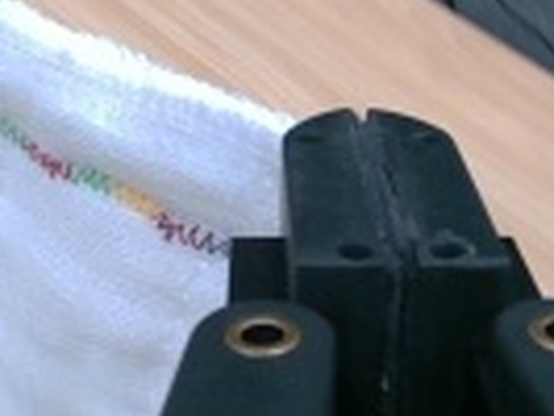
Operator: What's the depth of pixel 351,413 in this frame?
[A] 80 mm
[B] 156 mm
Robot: A
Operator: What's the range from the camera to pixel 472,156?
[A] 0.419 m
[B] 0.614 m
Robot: A
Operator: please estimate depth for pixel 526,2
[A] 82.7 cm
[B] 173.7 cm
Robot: B
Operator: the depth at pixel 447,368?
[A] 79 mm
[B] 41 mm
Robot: A
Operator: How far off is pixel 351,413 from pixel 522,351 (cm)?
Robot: 1.8 cm.
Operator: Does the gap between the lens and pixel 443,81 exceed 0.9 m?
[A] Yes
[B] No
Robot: B
